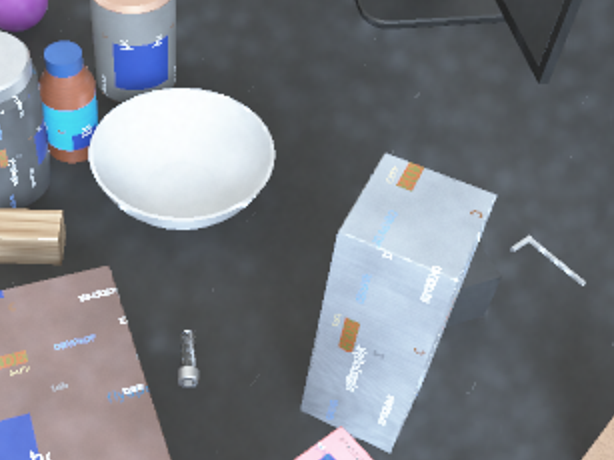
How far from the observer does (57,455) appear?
551mm

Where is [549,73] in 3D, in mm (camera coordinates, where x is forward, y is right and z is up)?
(762, 187, 123)

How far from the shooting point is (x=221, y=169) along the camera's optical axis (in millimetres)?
793

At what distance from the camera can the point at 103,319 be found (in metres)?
0.618

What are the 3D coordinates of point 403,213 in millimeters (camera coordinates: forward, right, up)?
(523, 52, 9)

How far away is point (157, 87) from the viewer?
82.8 centimetres

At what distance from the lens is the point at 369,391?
1.982 ft

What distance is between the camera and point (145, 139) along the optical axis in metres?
0.789

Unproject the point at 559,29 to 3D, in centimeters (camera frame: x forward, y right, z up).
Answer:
(73.0, 18.6, 15.1)

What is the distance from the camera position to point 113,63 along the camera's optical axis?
0.800 metres

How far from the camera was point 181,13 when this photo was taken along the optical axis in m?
0.932

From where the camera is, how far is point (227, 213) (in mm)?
705
